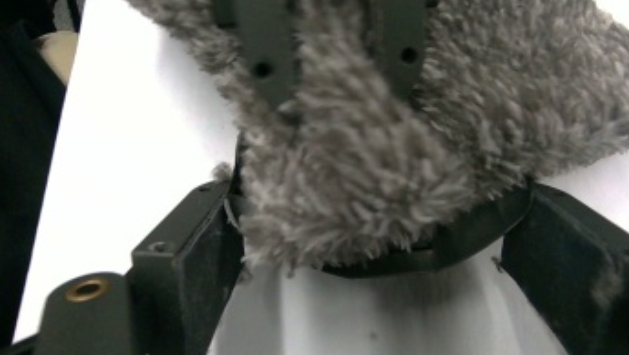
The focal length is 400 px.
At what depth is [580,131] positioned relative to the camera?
3.19 inches

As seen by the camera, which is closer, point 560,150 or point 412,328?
point 560,150

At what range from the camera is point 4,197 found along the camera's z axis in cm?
18.2

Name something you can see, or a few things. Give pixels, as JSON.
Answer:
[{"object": "dark band", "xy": [433, 250]}]

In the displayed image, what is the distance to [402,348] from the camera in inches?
3.97

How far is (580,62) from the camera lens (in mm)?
88

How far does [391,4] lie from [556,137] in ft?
0.152

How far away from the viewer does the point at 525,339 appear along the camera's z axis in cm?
10.1

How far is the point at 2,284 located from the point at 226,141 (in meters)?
0.120

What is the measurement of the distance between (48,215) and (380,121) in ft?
0.340

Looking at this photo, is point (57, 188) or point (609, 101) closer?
point (609, 101)

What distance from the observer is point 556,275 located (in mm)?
70

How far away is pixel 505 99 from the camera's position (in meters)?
0.080

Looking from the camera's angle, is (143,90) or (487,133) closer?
(487,133)

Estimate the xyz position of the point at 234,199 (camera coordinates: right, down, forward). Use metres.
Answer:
(-0.015, 0.004, 0.077)

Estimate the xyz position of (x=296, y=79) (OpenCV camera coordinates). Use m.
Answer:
(-0.003, -0.017, 0.067)

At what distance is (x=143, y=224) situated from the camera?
0.116 m

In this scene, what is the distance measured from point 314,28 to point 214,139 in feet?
0.234
